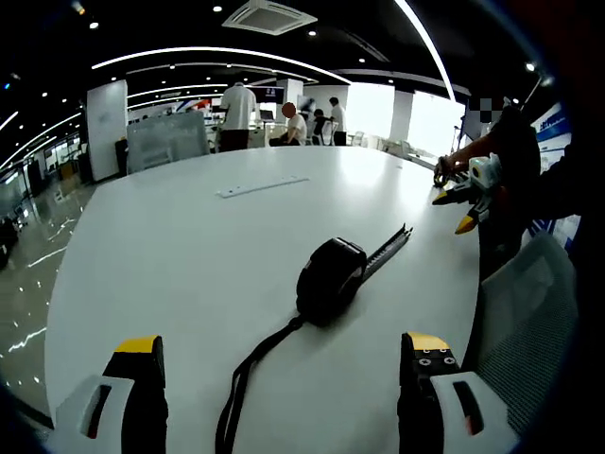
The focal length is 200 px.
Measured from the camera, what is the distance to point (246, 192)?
51.9 centimetres

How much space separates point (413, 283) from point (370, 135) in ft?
19.782

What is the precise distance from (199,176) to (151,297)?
0.527 meters

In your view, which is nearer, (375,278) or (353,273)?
(353,273)

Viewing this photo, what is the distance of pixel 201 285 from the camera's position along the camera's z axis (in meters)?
0.249

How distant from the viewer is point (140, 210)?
412 millimetres

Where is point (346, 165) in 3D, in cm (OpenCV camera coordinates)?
(26.6, -36.3, 89.8)

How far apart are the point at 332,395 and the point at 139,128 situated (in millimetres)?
1260

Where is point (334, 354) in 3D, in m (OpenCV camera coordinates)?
(0.045, 0.120, 0.186)

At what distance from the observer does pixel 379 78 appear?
4094mm

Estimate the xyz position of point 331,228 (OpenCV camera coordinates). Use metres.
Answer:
(0.080, -0.025, 0.395)

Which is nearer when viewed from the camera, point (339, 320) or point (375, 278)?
point (339, 320)

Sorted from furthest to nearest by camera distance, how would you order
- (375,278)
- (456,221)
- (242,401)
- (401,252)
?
(456,221), (401,252), (375,278), (242,401)

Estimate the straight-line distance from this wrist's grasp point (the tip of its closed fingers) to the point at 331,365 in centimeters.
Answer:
9.8

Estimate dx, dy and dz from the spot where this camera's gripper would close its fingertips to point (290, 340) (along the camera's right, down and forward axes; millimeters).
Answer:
(-4, 48, 83)

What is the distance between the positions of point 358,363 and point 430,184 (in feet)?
3.560

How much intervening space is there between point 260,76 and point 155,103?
12.596 ft

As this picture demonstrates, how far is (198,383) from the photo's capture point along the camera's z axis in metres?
0.144

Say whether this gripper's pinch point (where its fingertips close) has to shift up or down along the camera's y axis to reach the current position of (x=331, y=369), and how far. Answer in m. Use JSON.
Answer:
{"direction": "down", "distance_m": 0.071}

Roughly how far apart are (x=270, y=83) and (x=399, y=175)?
7.118 meters

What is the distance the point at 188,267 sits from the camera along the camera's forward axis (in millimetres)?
274

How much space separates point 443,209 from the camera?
58.9cm

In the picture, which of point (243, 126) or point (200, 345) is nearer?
point (200, 345)

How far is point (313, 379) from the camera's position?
0.531ft

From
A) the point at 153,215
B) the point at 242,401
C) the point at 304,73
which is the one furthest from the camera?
the point at 304,73

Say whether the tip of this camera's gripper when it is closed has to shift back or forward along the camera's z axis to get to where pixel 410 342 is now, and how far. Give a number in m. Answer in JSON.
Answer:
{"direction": "back", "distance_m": 0.031}

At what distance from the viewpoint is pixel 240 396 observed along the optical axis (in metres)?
0.139
